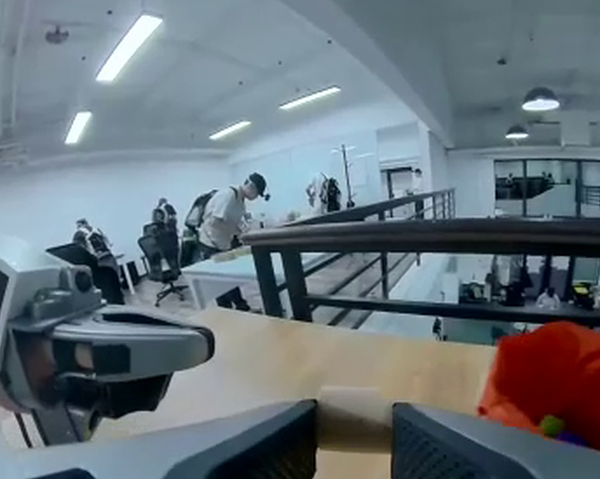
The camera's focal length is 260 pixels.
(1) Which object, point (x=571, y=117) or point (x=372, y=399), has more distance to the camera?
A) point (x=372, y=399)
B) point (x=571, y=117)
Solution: B
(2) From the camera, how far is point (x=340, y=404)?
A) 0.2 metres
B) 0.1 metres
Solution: B
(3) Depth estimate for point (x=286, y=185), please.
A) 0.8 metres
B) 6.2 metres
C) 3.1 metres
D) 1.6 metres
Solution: B
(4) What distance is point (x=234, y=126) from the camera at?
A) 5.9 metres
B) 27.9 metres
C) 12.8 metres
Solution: A
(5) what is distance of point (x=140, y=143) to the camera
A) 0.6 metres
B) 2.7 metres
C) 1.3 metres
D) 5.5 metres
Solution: D
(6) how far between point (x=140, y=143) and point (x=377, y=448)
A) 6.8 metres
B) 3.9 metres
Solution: A
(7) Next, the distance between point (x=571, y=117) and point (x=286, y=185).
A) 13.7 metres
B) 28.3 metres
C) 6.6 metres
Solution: C
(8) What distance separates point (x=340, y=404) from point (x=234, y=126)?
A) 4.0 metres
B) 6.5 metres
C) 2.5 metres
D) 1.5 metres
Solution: B
